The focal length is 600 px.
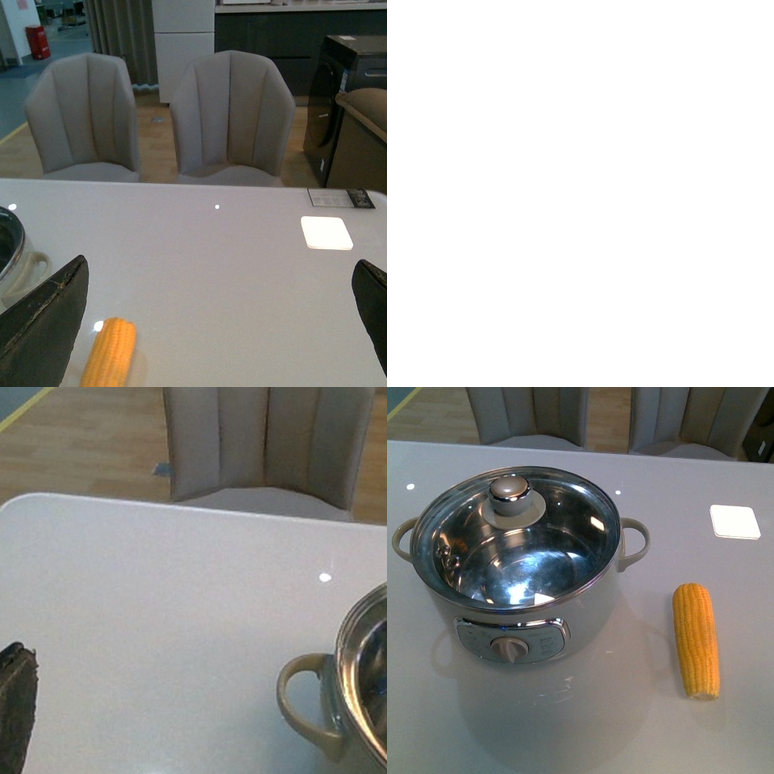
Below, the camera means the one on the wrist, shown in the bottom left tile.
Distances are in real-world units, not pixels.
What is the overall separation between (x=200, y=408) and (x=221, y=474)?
0.196m

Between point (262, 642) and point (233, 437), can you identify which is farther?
point (233, 437)

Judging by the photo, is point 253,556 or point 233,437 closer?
point 253,556

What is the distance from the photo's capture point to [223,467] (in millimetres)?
1513

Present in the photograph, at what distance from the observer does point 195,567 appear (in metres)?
0.736

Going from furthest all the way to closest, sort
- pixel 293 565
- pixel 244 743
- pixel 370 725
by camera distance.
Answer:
pixel 293 565 → pixel 244 743 → pixel 370 725

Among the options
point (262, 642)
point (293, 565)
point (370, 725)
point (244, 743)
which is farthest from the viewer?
point (293, 565)

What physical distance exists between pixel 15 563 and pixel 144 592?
0.173 m

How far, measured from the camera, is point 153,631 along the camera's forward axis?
2.102 feet

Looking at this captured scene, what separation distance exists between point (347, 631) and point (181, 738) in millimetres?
186

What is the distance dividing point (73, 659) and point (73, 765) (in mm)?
133

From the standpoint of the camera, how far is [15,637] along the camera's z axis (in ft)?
2.088

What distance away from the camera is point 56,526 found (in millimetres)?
816

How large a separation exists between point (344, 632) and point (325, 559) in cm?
34.6

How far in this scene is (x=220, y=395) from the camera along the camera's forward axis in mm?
1408

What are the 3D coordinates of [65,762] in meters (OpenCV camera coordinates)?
(-0.103, 0.147, 0.498)

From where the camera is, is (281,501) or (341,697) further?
(281,501)

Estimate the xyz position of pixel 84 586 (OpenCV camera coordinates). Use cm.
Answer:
(-12.7, 0.6, 70.9)

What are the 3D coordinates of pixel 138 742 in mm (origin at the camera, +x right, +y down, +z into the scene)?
(-46, 135, 514)

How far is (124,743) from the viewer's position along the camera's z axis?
1.683 ft

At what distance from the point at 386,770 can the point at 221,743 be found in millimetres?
207

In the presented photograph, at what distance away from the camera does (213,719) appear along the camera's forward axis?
21.05 inches

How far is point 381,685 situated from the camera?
0.447m
